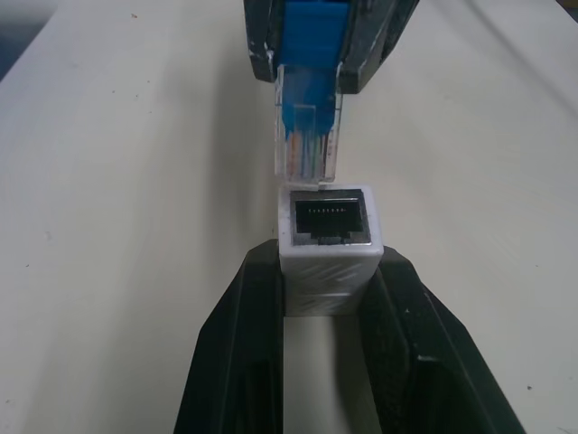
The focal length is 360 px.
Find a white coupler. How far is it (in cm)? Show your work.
Position in the image: (327, 237)
Edge pixels: (279, 251), (382, 247)
Size in the image = sqrt((382 - 279)^2 + (251 - 247)^2) = 103 px
Physical size: about 2.1 cm
Depth = focal length * physical size / size in the image = 360 * 2.1 / 103 = 7.3 cm
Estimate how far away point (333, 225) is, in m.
0.08
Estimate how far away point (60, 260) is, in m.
0.10
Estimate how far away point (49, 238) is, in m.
0.11
